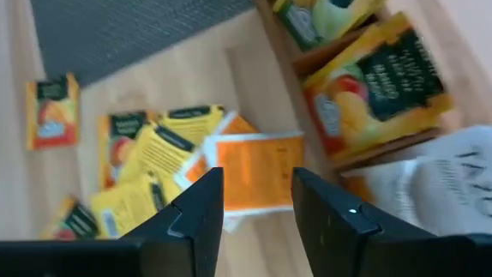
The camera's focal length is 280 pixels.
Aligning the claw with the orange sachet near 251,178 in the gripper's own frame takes 0.2 centimetres to the right and 5.6 centimetres down.
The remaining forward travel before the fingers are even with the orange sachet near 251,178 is 10.4 centimetres.
